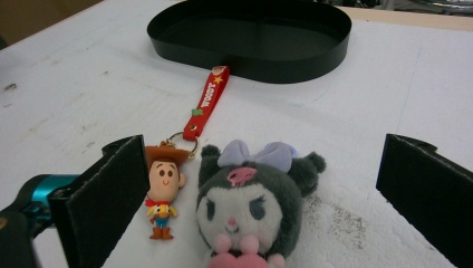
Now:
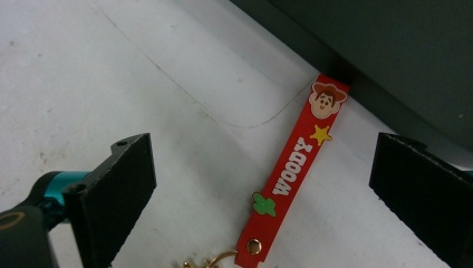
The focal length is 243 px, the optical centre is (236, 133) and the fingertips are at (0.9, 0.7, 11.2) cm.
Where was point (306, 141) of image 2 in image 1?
[212, 83]
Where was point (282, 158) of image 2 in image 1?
[204, 93]
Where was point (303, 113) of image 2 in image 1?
[209, 76]
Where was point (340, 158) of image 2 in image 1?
[233, 94]
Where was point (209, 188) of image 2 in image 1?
[170, 115]
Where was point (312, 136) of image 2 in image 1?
[214, 81]
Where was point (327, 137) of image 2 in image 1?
[221, 80]
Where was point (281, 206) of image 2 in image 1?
[206, 110]
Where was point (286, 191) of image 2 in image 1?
[207, 104]
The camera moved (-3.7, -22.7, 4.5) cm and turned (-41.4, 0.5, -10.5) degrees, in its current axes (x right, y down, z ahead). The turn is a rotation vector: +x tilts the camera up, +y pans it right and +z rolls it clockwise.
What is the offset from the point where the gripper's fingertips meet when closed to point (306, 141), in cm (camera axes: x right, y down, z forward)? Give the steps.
In image 1: (212, 83)
Lens distortion: small
Corrected for the turn = (212, 83) rotated by (41.4, -0.5, 10.5) degrees = (233, -197)
Shift in y = -197 - 141 = -338 px
Pixels from centre = -197 - 133 = -330 px
Depth = (focal length × move down - pixels from centre × move ahead) / shift = (243 × (-22.7) - (-330) × 4.5) / (-338) = (-5516.1 - (-1485)) / (-338) = -4031.1 / (-338) = 11.9 cm
Right of the camera = (x - centre x) × depth / focal length = (306 - 236) × 11.9 / 243 = 3.4 cm
Down from the camera = (y - centre y) × depth / focal length = (141 - 133) × 11.9 / 243 = 0.4 cm
Offset = (right, down, depth) - fingertips = (3.4, 0.4, 11.9) - (0.9, 0.7, 11.2) = (2.5, -0.3, 0.7) cm
Is that point where the fingertips would close? maybe
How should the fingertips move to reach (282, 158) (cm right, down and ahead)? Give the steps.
In image 1: (204, 93)
Lens distortion: small
Corrected for the turn = (204, 93) rotated by (41.4, -0.5, 10.5) degrees = (218, -174)
Shift in y = -174 - 158 = -332 px
Pixels from centre = -174 - 133 = -307 px
Depth = (focal length × move down - pixels from centre × move ahead) / shift = (243 × (-22.7) - (-307) × 4.5) / (-332) = (-5516.1 - (-1381.5)) / (-332) = -4134.6 / (-332) = 12.5 cm
Right of the camera = (x - centre x) × depth / focal length = (282 - 236) × 12.5 / 243 = 2.4 cm
Down from the camera = (y - centre y) × depth / focal length = (158 - 133) × 12.5 / 243 = 1.3 cm
Offset = (right, down, depth) - fingertips = (2.4, 1.3, 12.5) - (0.9, 0.7, 11.2) = (1.5, 0.6, 1.3) cm
Is that point where the fingertips would close? maybe
